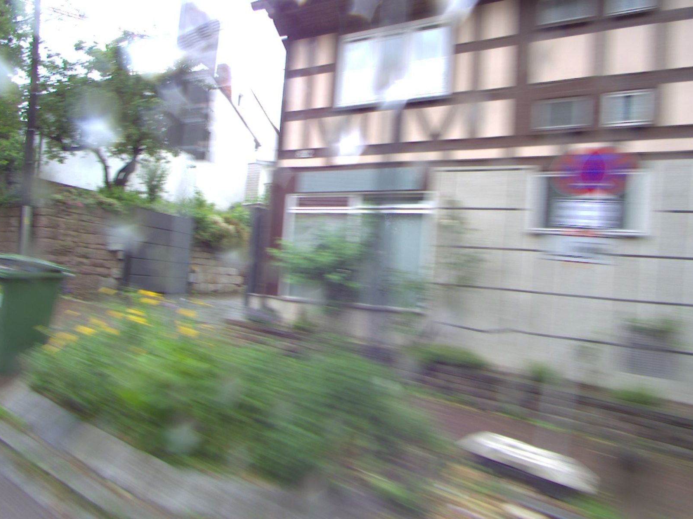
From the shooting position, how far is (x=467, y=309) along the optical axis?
6.22m

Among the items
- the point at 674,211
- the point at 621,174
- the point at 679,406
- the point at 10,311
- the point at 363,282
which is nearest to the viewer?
the point at 621,174

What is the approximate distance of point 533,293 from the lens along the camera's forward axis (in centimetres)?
571

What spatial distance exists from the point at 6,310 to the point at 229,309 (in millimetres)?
5693

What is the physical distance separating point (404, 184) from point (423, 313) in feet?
6.36

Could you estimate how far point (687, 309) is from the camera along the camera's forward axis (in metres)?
5.21

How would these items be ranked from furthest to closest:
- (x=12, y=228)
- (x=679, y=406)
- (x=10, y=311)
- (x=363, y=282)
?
(x=12, y=228) → (x=363, y=282) → (x=679, y=406) → (x=10, y=311)

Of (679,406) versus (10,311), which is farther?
(679,406)

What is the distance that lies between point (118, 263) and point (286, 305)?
6.50m

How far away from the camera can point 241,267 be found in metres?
15.1

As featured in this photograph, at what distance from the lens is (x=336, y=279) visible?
20.8 feet

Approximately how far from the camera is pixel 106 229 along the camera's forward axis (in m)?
11.0

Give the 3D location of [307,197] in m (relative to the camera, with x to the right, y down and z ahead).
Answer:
(-0.69, -1.05, 7.54)

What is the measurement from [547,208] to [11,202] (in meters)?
12.4

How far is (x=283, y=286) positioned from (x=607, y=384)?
4940mm

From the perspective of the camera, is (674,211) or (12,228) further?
(12,228)

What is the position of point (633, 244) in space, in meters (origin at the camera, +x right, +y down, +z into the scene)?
(3.59, -0.18, 5.51)

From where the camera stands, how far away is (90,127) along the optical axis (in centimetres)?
1065

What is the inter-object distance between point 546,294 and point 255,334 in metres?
4.17

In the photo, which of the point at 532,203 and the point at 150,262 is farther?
the point at 150,262

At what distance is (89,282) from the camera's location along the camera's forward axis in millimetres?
10678

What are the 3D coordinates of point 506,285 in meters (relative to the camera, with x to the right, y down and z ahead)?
(2.22, 0.35, 6.05)

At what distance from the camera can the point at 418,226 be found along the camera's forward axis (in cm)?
671
